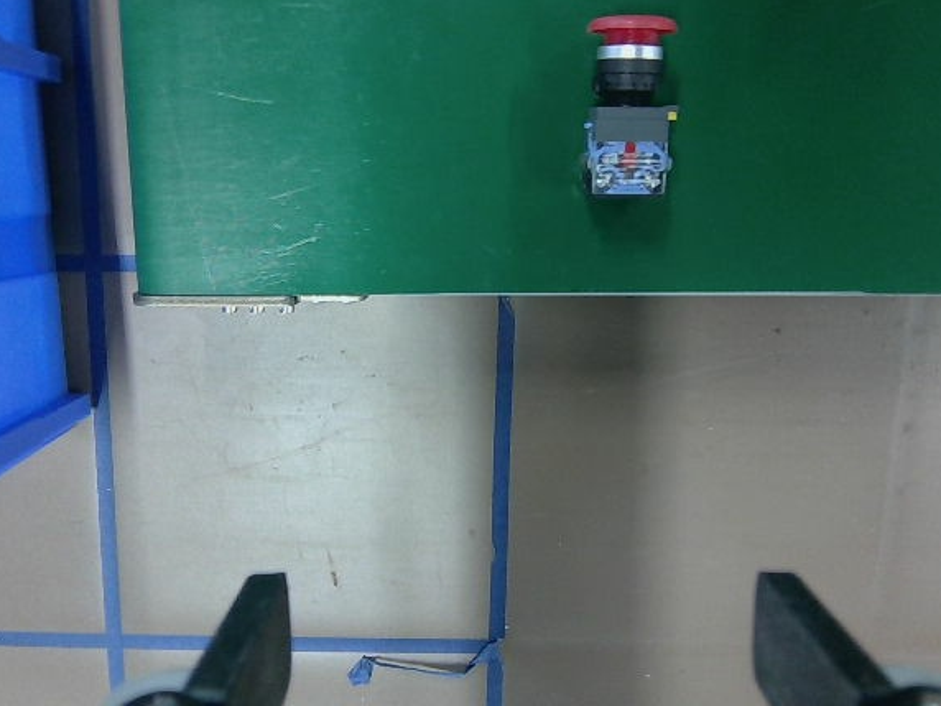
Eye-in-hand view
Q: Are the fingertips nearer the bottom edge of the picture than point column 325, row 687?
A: no
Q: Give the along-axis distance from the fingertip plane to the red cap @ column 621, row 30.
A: 207 millimeters
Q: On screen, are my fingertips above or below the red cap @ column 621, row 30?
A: below
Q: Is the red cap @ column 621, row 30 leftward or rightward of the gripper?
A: right
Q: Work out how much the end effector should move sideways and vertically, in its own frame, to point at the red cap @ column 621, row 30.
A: 55 millimeters to the right; 164 millimeters up
